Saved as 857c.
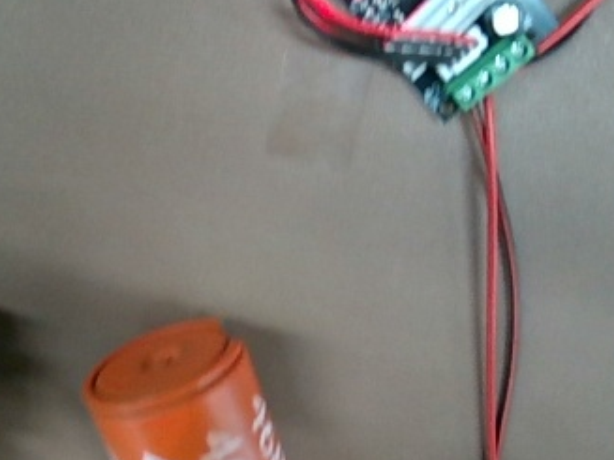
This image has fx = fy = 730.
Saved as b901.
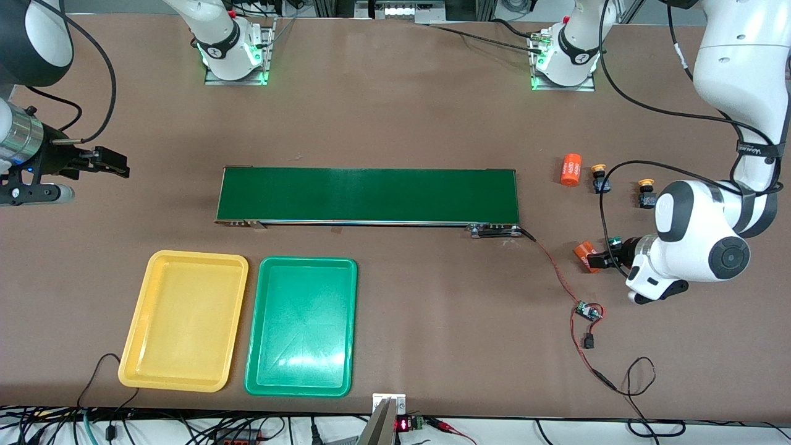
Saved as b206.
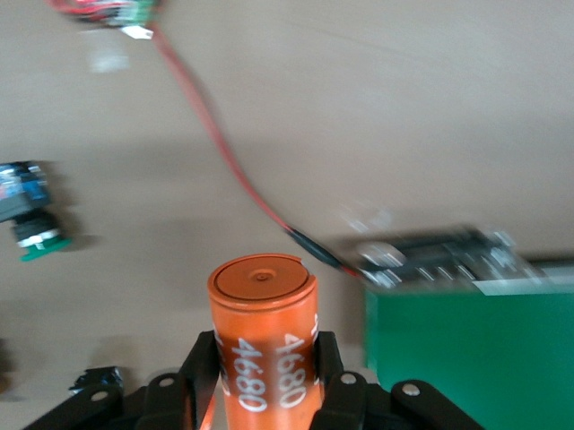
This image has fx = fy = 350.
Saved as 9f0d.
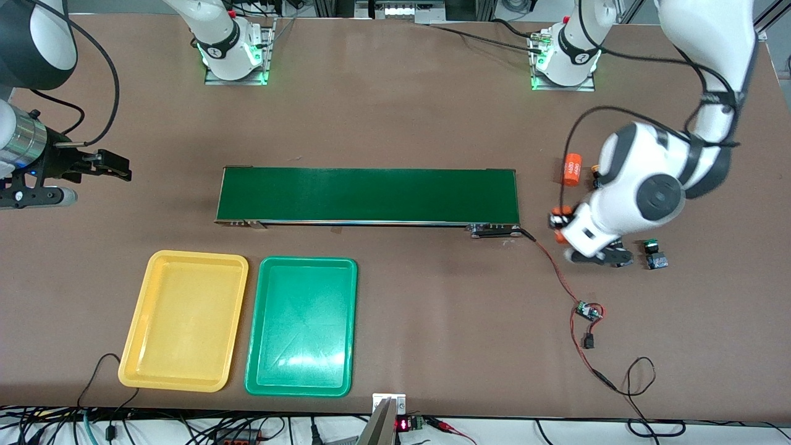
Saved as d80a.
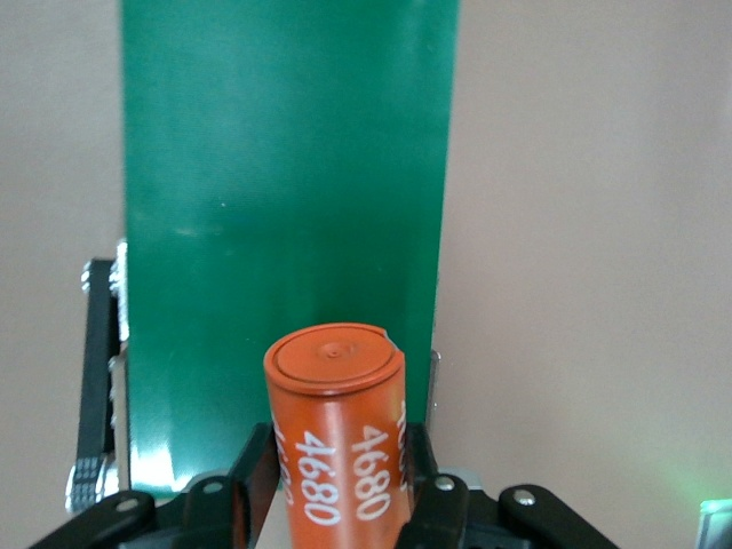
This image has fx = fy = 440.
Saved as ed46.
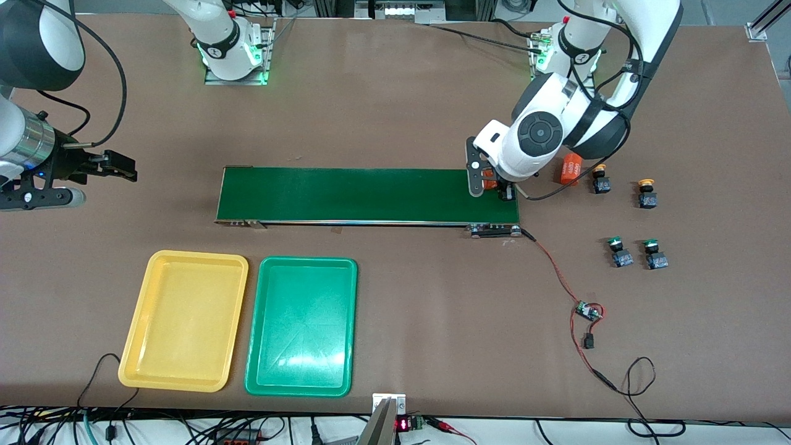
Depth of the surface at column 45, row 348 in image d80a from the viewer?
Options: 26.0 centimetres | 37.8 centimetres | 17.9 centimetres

26.0 centimetres

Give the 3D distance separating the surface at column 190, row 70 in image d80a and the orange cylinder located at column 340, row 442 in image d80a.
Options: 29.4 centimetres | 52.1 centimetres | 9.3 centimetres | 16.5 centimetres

16.5 centimetres

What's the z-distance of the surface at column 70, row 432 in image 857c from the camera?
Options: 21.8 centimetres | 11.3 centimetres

21.8 centimetres

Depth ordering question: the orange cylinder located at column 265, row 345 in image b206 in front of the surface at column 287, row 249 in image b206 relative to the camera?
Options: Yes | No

Yes

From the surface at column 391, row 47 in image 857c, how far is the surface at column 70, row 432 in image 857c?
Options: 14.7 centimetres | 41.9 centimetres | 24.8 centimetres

14.7 centimetres

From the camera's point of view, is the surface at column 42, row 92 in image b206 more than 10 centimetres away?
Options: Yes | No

Yes

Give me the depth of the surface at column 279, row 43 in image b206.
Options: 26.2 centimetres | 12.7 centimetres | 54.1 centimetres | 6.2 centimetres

26.2 centimetres

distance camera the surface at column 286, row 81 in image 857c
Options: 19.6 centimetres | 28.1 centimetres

19.6 centimetres

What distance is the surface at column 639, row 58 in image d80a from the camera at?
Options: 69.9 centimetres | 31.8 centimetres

31.8 centimetres

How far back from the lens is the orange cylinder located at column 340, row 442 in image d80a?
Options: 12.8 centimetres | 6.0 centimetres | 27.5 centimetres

12.8 centimetres

